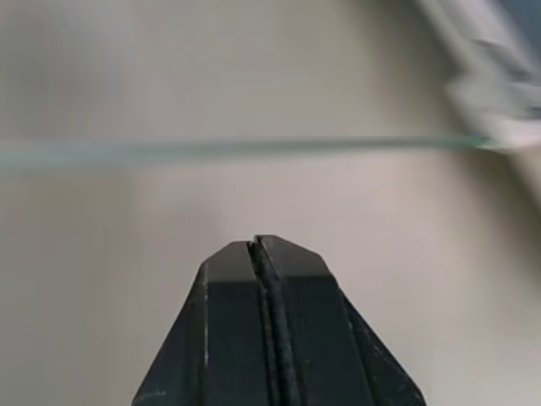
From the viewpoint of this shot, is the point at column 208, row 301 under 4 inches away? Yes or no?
yes

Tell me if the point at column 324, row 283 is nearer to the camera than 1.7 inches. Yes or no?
no

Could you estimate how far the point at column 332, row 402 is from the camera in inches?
2.4 inches

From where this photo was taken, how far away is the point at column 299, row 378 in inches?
2.5 inches

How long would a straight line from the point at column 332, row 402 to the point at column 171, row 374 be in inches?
0.7 inches

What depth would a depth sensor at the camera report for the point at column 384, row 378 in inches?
2.5 inches

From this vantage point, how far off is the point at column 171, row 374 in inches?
2.5 inches

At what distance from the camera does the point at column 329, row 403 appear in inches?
2.4 inches

